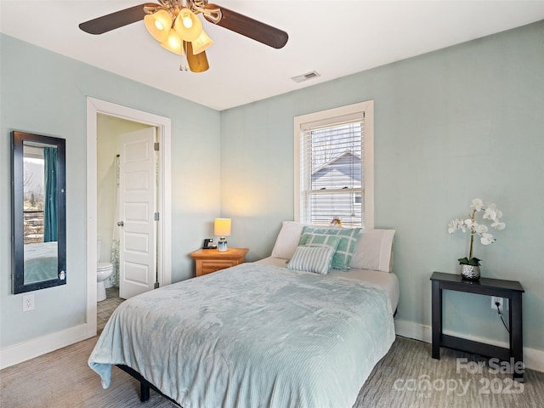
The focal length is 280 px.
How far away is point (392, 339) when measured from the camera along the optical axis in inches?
76.9

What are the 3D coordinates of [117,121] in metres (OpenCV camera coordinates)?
(-2.35, -1.25, 4.33)

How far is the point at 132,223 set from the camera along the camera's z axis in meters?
3.74

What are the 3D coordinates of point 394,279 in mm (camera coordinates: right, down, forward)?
(1085, 664, 2508)

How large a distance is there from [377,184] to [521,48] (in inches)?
59.3

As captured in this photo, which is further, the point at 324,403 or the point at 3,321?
the point at 3,321

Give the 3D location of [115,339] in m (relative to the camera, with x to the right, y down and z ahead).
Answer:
(-0.97, 0.84, 1.75)

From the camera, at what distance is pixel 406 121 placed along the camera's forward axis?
2719mm

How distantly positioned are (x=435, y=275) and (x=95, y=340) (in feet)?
10.4

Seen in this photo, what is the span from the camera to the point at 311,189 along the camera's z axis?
342cm

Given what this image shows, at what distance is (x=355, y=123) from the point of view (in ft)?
10.1

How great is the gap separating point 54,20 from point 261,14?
155cm

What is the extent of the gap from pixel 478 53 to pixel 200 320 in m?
2.97

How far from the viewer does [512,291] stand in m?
2.00

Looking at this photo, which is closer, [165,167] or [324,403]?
[324,403]

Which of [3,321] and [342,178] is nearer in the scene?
[3,321]

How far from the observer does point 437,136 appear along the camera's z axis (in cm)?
256

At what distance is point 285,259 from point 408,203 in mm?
1363

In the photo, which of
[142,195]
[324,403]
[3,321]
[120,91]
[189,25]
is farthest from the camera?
[142,195]

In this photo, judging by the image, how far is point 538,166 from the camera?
216cm

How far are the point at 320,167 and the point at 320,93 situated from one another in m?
0.85

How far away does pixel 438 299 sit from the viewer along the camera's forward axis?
2.30 m

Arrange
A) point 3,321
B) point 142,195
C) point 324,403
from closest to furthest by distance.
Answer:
point 324,403 < point 3,321 < point 142,195
